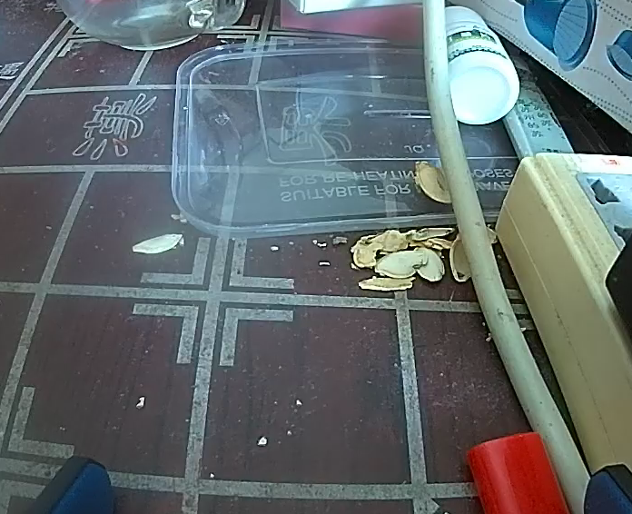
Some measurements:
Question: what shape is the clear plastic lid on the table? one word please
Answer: rectangular

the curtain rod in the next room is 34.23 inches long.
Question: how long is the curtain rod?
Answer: 34.23 inches

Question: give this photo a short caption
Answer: cluttered tabletop with scattered seed shells

Question: Can you estimate how far the surface at (x=623, y=418) is from the power strip @ (x=608, y=369) in meters? Number only.
Answer: 0.013

Question: Tell me the distance from the viewpoint to the surface at (x=177, y=167). Answer in meters. Number only.
Answer: 0.196

Question: From the camera's point of view, which is nearer: the surface at (x=24, y=1) or the surface at (x=439, y=452)?
Answer: surface at (x=439, y=452)

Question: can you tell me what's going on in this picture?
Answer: a dark patterned tabletop holds a clear plastic lid, some scattered seed shells, a white bottle, a thick pale cable and a few other items.

